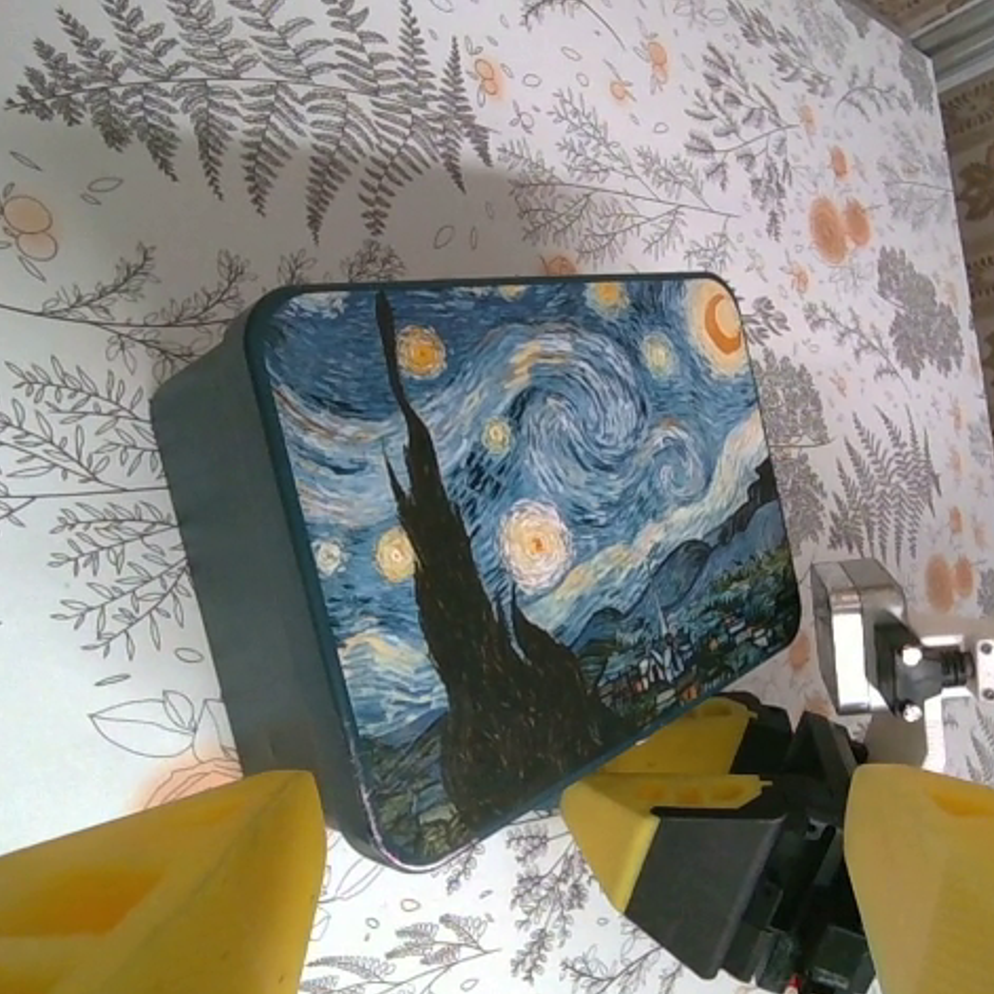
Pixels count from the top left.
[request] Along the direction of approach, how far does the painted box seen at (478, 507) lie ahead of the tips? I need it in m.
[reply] 0.106 m in the pointing direction.
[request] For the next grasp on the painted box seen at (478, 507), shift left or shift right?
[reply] Left.
